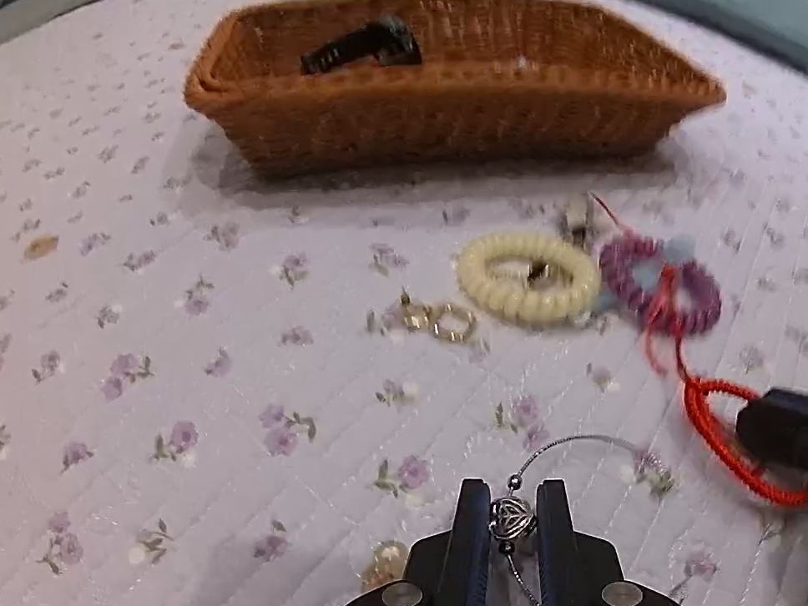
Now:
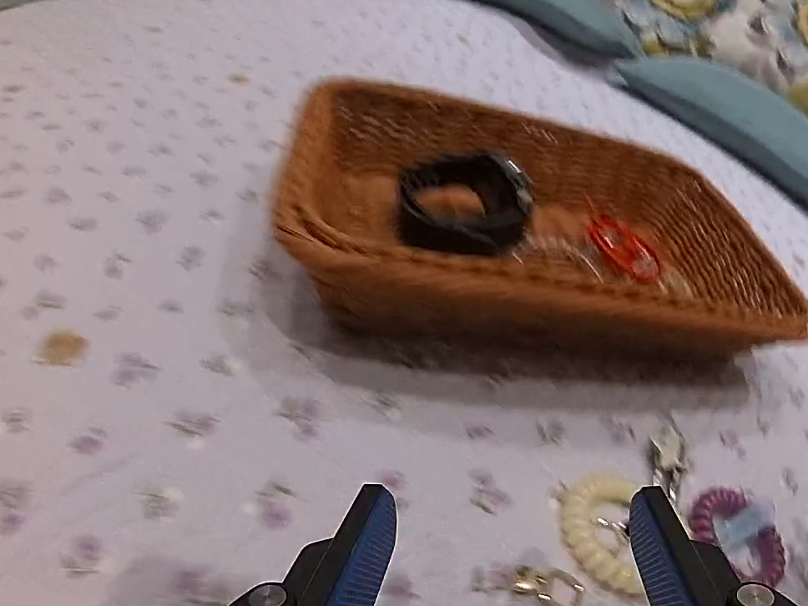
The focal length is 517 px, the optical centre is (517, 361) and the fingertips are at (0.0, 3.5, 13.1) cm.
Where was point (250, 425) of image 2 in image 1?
[182, 250]
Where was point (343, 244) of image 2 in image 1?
[230, 88]
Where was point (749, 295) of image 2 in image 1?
[660, 90]
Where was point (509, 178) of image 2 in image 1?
[392, 31]
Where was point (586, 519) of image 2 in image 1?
[482, 266]
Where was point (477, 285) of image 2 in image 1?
[349, 88]
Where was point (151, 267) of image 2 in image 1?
[108, 181]
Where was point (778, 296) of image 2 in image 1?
[686, 79]
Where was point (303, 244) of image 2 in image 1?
[200, 99]
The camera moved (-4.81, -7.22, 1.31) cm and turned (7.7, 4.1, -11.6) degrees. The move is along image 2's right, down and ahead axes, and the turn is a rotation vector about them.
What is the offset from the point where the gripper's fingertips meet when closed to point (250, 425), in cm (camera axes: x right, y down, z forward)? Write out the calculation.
In image 1: (182, 250)
Lens distortion: too large to triangulate
Estimated depth ≈ 16.0 cm
Right of the camera ≈ -9.1 cm
Down from the camera ≈ 2.2 cm
Offset = (right, down, depth) − fingertips = (-9.1, 2.2, 16.0) − (0.0, 3.5, 13.1) = (-9.1, -1.3, 2.9) cm
Between the fingers? no
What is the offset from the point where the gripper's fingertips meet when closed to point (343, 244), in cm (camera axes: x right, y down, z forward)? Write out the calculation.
In image 1: (230, 88)
Lens distortion: too large to triangulate
Estimated depth ≈ 16.2 cm
Right of the camera ≈ -5.8 cm
Down from the camera ≈ -3.9 cm
Offset = (right, down, depth) − fingertips = (-5.8, -3.9, 16.2) − (0.0, 3.5, 13.1) = (-5.8, -7.4, 3.1) cm
Between the fingers? no
